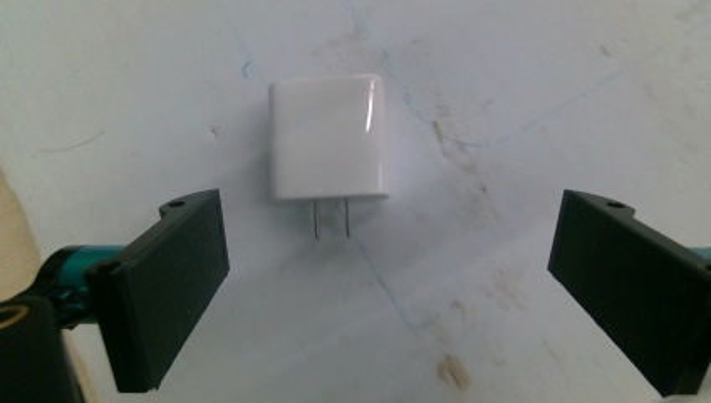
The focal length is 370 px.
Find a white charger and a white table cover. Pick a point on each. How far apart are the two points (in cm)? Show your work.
White charger: pixel (329, 140), depth ~ 14.1 cm
White table cover: pixel (545, 93), depth ~ 16.6 cm
Difference across the image ~ 10.1 cm
Depth difference = 16.6 - 14.1 = 2.5 cm
Total distance = sqrt(difference across the image**2 + depth difference**2) = sqrt(10.1**2 + 2.5**2) = 10.4 cm
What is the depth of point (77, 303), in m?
0.07
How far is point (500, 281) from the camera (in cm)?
15.8
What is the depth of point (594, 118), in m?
0.16
